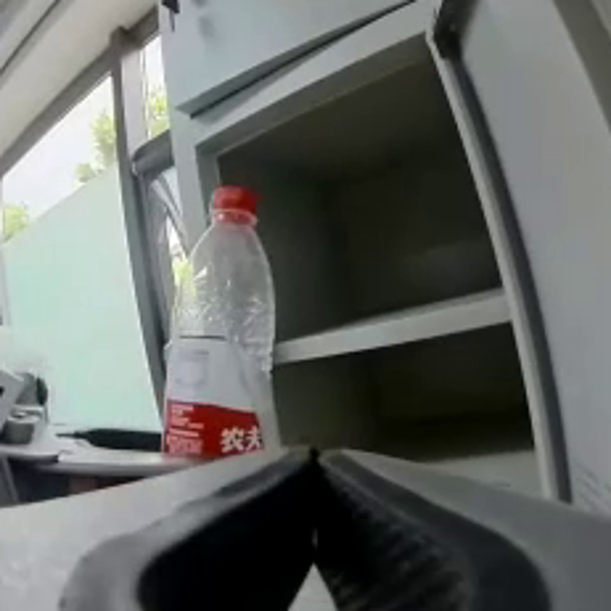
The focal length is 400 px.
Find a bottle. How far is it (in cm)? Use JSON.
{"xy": [220, 413], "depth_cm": 20.5}
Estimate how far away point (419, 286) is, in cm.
66.6
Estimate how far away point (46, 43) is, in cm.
151.0
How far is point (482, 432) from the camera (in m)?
0.532
